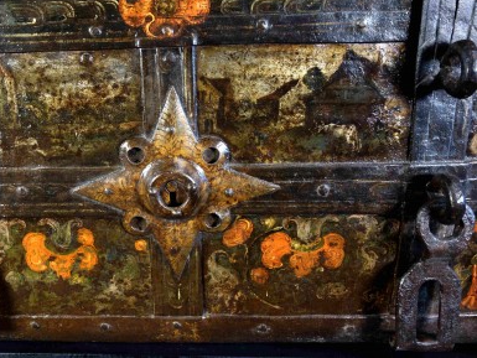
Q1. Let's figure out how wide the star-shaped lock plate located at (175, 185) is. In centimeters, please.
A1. Around 21.4 centimeters.

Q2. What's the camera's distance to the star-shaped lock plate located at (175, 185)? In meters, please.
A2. Around 0.787 meters.

